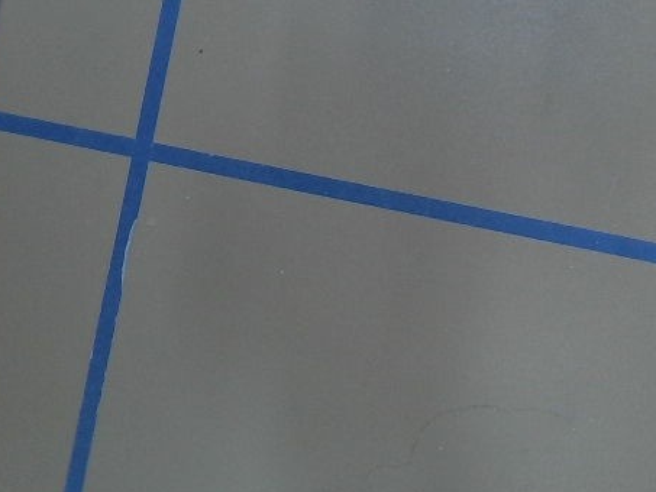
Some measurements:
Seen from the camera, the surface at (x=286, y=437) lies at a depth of 357 mm.
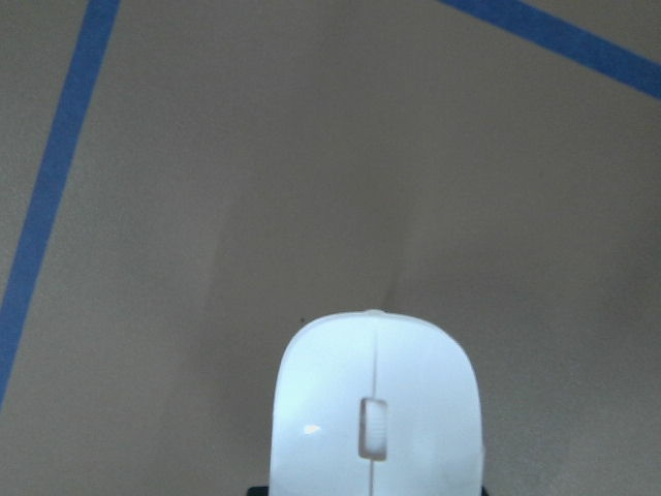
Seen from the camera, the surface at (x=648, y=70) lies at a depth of 168 mm.
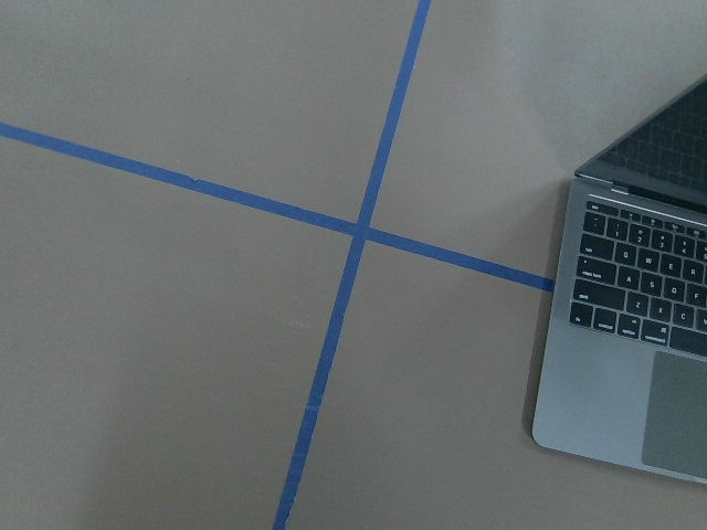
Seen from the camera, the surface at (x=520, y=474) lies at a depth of 378 mm.
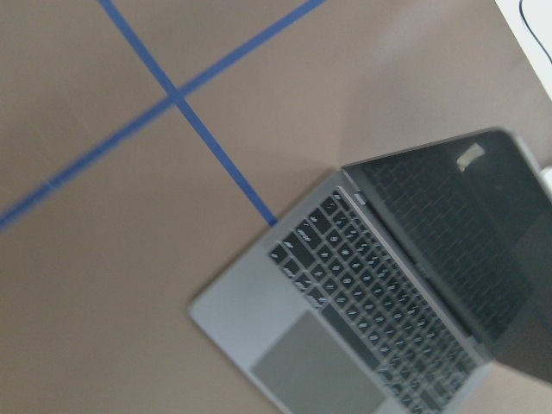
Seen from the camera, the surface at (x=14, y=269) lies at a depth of 342 mm.
